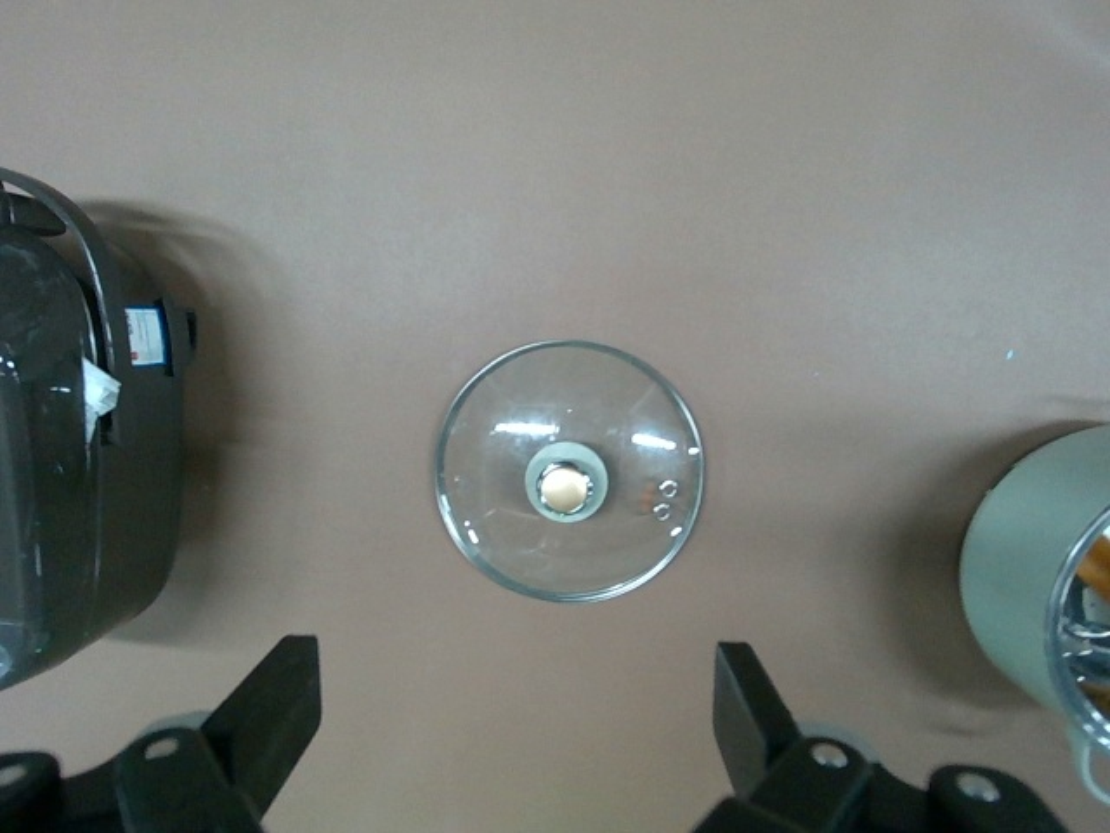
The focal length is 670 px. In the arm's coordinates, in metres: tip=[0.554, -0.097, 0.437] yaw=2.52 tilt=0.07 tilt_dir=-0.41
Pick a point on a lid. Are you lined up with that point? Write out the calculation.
Lid: at (568, 459)
Where the gripper would land: (583, 447)
Offset right in the image ~ -0.012 m
Offset up in the image ~ -0.007 m
Image right, in the arm's axes = (cos(yaw), sin(yaw)) = (cos(2.52), sin(2.52)) = (-0.813, 0.582)
Image up, in the arm's axes = (-sin(yaw), cos(yaw)) = (-0.582, -0.813)
Move = offset right * image right + offset up * image up = -0.012 * (-0.813, 0.582) + (-0.007) * (-0.582, -0.813) = (0.014, -0.001) m
New position = tip + move = (0.554, -0.097) + (0.014, -0.001) = (0.568, -0.098) m
Length of the move = sqrt(0.014**2 + (-0.001)**2) = 0.014 m
Lined up (within 0.02 m)? 0.014 < 0.02, so yes
